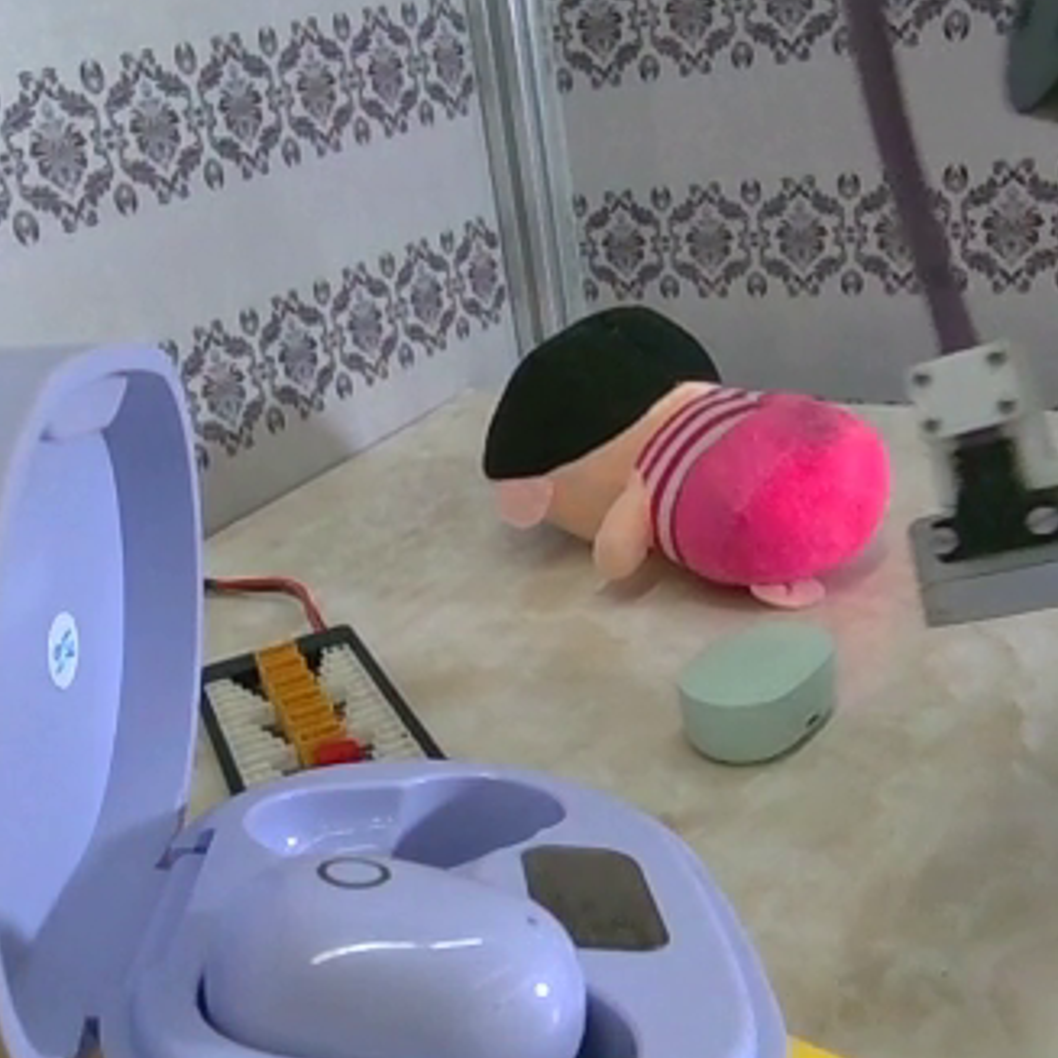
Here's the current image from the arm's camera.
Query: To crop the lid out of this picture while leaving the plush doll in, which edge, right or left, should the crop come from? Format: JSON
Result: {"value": "left"}
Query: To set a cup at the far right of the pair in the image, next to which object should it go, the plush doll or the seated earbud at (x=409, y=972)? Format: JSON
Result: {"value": "the plush doll"}
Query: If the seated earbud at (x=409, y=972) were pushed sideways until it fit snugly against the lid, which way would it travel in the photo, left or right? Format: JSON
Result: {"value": "left"}
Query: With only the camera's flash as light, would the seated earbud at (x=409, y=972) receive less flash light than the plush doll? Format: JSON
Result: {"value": "no"}
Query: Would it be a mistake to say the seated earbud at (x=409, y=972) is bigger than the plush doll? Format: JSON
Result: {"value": "yes"}
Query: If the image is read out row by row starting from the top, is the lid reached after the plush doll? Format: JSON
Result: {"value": "yes"}
